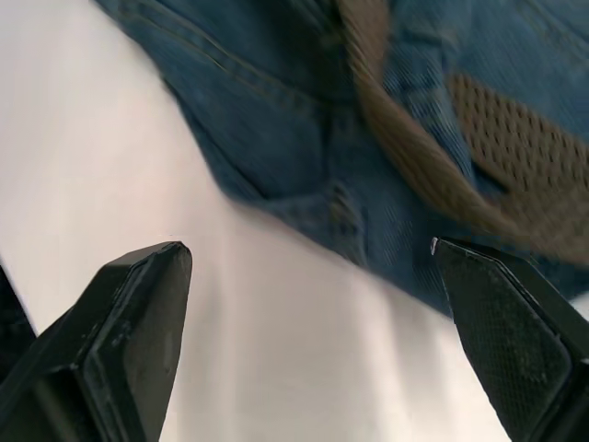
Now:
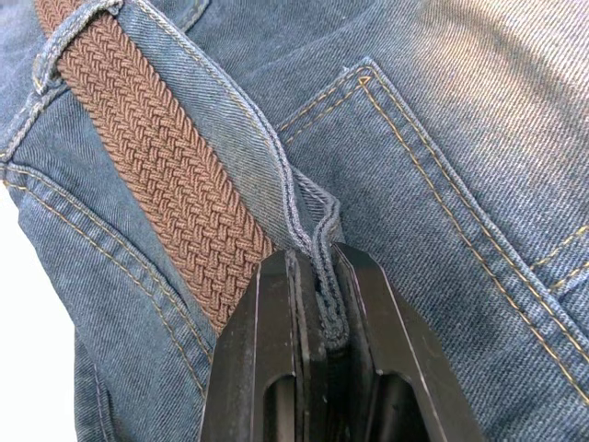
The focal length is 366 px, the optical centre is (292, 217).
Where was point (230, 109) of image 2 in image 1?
out of view
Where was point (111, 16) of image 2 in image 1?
out of view
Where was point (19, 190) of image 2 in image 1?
out of view
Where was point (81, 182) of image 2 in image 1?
out of view
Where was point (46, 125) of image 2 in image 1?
out of view
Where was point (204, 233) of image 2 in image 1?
out of view
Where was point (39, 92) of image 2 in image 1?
out of view
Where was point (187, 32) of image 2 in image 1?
out of view
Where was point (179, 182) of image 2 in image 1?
out of view
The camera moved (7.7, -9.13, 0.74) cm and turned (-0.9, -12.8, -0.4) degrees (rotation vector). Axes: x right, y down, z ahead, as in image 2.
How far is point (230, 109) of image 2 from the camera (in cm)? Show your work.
Same point in image 1: out of view, so can't triangulate
Depth by eye ≈ 11.6 cm
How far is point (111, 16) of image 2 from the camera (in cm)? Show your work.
Same point in image 1: out of view, so can't triangulate
Depth by eye ≈ 13.8 cm
